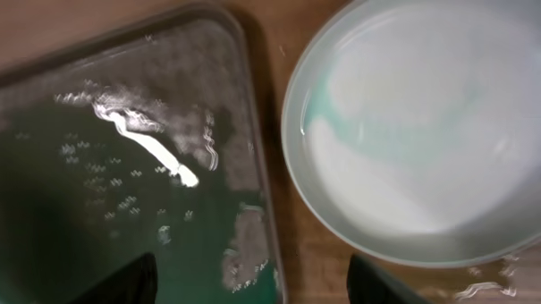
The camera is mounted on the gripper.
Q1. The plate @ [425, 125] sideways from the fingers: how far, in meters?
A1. right: 0.122

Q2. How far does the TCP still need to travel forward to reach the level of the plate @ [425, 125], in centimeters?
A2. 12.6

